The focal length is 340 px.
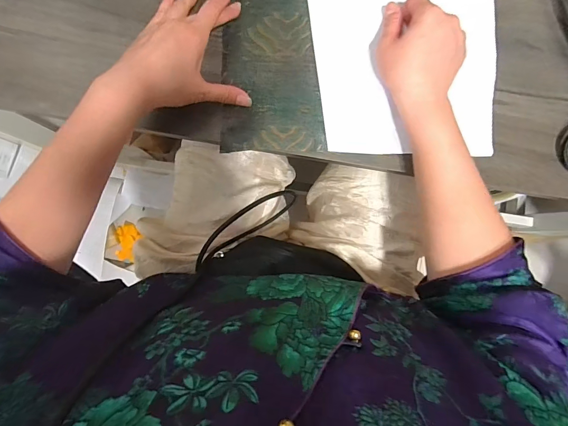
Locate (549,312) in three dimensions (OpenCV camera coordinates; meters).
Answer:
(0.210, 0.079, 0.286)

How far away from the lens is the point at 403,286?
1.577 feet

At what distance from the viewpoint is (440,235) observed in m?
0.347

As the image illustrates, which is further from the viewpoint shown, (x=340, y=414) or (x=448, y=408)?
(x=448, y=408)

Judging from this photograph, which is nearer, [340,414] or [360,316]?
[340,414]

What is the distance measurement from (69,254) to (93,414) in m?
0.186

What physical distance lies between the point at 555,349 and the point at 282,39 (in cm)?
39.8

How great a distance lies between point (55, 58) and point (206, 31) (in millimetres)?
188

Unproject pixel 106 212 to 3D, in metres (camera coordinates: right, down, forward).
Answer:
(-0.555, -0.003, 1.050)

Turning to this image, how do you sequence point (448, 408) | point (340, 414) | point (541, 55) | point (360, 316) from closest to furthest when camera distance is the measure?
point (340, 414), point (448, 408), point (360, 316), point (541, 55)

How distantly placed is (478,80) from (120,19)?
1.383ft

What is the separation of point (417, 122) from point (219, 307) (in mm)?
264

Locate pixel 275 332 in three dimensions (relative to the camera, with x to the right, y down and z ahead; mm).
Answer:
(-7, 88, 257)

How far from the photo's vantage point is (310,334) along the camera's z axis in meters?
0.265

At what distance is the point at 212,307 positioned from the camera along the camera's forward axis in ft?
0.916

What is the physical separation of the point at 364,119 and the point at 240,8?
0.640ft

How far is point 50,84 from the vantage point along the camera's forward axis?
38.2 cm

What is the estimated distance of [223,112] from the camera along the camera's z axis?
0.391m

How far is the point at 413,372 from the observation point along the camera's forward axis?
24.4cm

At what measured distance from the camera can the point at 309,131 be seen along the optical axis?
39.6 centimetres

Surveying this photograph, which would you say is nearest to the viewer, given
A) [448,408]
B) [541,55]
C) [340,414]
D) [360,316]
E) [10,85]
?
[340,414]

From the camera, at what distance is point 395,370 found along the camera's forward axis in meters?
0.241
